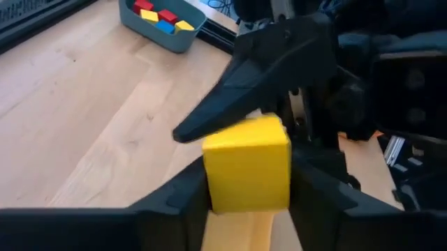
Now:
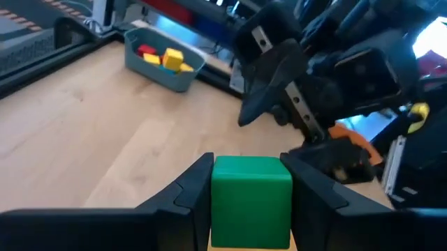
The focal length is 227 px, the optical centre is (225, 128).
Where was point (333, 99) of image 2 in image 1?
moved
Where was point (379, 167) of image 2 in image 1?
[385, 138]
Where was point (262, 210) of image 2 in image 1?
moved
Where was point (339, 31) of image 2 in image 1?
moved
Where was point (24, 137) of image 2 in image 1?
[17, 99]
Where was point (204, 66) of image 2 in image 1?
[205, 24]
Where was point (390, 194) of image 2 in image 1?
[392, 164]
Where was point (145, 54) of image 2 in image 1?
[142, 10]
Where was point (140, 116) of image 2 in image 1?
[136, 79]
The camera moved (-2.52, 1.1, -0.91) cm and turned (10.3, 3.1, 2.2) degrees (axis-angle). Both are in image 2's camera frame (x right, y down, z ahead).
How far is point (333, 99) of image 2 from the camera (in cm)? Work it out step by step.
Same point in image 1: it moved, so can't triangulate
Depth: about 20.7 cm
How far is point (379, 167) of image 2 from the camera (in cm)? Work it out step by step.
Same point in image 1: (385, 138)
Lens distortion: small
With the camera's turn undone = (385, 138) rotated by (-10.3, -3.1, -2.2) degrees = (371, 173)
Shift in x = 371 - 379 = -8 px, too small to triangulate
Depth: about 59.6 cm
